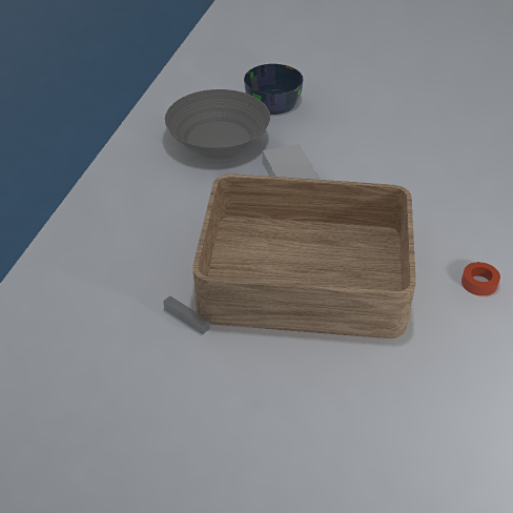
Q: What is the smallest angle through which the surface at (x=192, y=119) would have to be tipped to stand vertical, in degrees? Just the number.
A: 44
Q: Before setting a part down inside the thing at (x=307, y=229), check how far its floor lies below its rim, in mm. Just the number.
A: 80
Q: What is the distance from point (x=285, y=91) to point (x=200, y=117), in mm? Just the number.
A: 198
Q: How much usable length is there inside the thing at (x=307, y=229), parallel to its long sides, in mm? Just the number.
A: 291
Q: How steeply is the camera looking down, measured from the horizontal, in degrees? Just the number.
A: 43
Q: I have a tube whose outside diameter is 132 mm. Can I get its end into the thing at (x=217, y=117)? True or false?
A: true
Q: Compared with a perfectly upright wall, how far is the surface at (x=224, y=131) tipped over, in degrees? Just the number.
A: 90
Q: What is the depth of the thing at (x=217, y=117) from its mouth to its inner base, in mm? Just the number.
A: 47
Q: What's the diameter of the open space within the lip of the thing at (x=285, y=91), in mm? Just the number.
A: 111
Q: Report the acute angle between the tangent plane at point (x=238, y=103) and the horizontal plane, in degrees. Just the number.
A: 53
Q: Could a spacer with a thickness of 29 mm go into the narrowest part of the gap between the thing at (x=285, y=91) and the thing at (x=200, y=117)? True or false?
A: false
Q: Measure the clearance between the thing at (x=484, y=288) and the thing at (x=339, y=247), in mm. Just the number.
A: 84
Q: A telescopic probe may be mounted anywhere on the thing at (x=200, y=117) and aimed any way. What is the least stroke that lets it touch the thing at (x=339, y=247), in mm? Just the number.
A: 124
